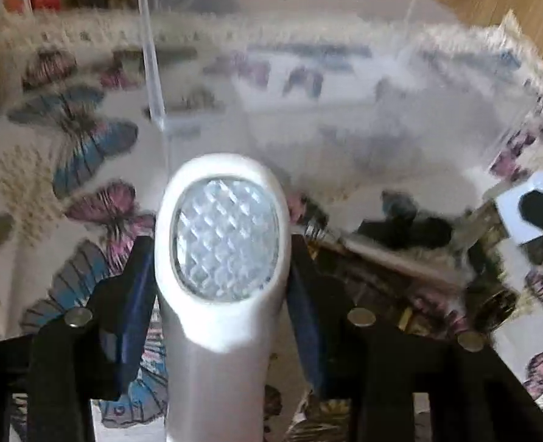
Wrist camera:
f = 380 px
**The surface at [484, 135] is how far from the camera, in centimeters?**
Estimated at 23.3 cm.

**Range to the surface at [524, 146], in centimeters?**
The camera is 30.3 cm from the surface at [524, 146].

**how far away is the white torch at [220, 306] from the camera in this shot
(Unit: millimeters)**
About 97 mm from the camera.

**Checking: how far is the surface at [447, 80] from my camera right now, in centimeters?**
28.8 cm.

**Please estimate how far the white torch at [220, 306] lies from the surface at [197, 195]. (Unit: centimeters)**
Somewhere around 3.2 cm.

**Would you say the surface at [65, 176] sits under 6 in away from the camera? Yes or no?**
no

